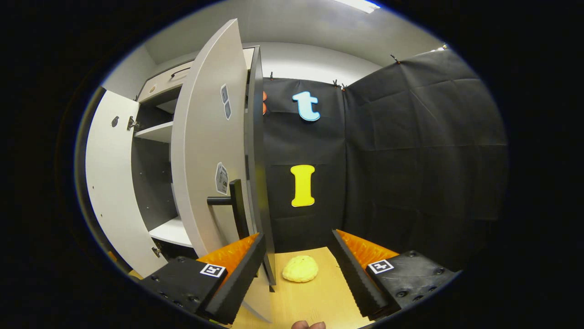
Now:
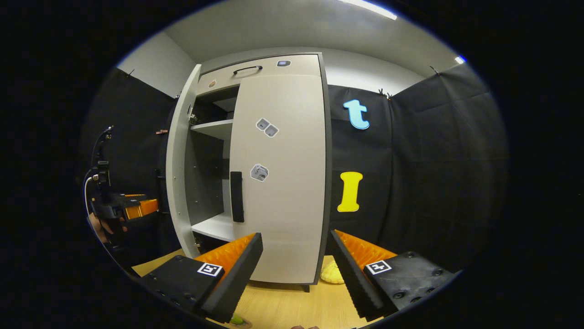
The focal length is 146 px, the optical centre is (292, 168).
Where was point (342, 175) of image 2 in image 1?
[292, 169]
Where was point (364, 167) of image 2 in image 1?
[315, 159]
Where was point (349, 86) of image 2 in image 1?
[300, 78]
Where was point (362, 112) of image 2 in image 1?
[312, 104]
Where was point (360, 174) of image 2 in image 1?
[312, 167]
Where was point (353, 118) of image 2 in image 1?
[302, 110]
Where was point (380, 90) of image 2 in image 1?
[334, 81]
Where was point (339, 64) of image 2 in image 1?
[292, 57]
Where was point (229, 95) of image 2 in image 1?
[169, 97]
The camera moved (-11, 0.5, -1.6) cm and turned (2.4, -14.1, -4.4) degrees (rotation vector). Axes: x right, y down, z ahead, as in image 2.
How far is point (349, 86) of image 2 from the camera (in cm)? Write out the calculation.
Match in image 1: (300, 78)
Lens distortion: too large to triangulate
Depth ≈ 103.3 cm
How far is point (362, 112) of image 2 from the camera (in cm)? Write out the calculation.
Match in image 1: (312, 104)
Lens distortion: too large to triangulate
Depth ≈ 96.7 cm
